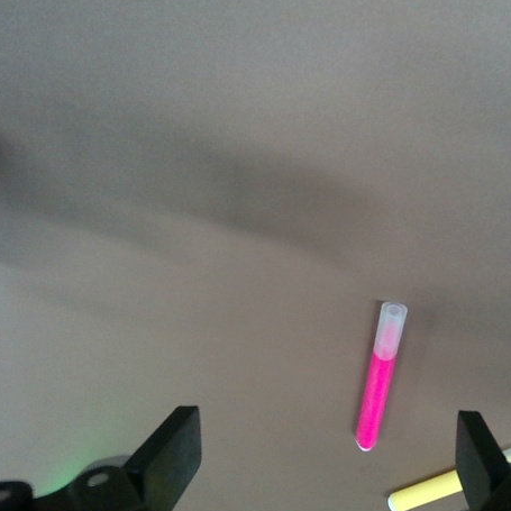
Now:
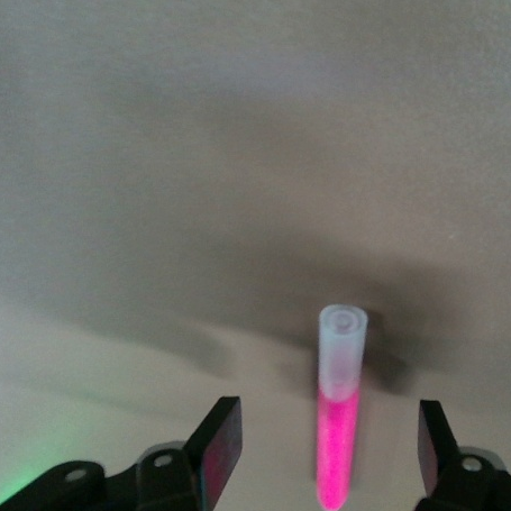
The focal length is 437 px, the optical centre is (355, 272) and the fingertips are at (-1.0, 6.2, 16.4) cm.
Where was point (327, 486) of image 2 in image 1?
[366, 428]
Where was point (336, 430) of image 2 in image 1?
[380, 382]
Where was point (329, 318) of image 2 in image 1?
[386, 308]
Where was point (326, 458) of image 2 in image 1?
[369, 404]
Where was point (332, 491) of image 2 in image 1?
[370, 432]
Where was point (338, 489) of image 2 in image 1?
[374, 430]
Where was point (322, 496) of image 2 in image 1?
[361, 438]
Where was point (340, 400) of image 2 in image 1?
[387, 359]
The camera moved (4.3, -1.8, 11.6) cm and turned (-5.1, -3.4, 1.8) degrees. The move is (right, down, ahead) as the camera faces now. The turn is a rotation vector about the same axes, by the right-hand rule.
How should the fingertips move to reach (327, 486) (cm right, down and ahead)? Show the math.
Match in image 1: (366, 428)
Lens distortion: small
Without the rotation = (366, 428) rotated by (5.1, 3.4, -1.8) degrees = (396, 385)
Shift in y = 385 - 486 = -101 px
Pixels from centre = 385 - 272 = 113 px
Depth = (focal length * move down - pixels from centre * move ahead) / shift = (437 * (-1.8) - 113 * 11.6) / (-101) = (-786.6 - 1310.8) / (-101) = -2097.4 / (-101) = 20.8 cm
Right of the camera = (x - centre x) * depth / focal length = (327 - 355) * 20.8 / 437 = -1.3 cm
Down from the camera = (y - centre y) * depth / focal length = (486 - 272) * 20.8 / 437 = 10.2 cm
From the fingertips = (right, down, depth) - fingertips = (-1.3, 10.2, 20.8) - (-1.0, 6.2, 16.4) = (-0.3, 4.0, 4.4) cm
Would closing now pinch that exact spot? no
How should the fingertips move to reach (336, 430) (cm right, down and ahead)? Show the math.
Match in image 1: (380, 382)
Lens distortion: small
Without the rotation = (380, 382) rotated by (5.1, 3.4, -1.8) degrees = (408, 341)
Shift in y = 341 - 430 = -89 px
Pixels from centre = 341 - 272 = 69 px
Depth = (focal length * move down - pixels from centre * move ahead) / shift = (437 * (-1.8) - 69 * 11.6) / (-89) = (-786.6 - 800.4) / (-89) = -1587 / (-89) = 17.8 cm
Right of the camera = (x - centre x) * depth / focal length = (336 - 355) * 17.8 / 437 = -0.8 cm
Down from the camera = (y - centre y) * depth / focal length = (430 - 272) * 17.8 / 437 = 6.4 cm
From the fingertips = (right, down, depth) - fingertips = (-0.8, 6.4, 17.8) - (-1.0, 6.2, 16.4) = (0.2, 0.2, 1.4) cm
Would closing now pinch that exact spot? maybe
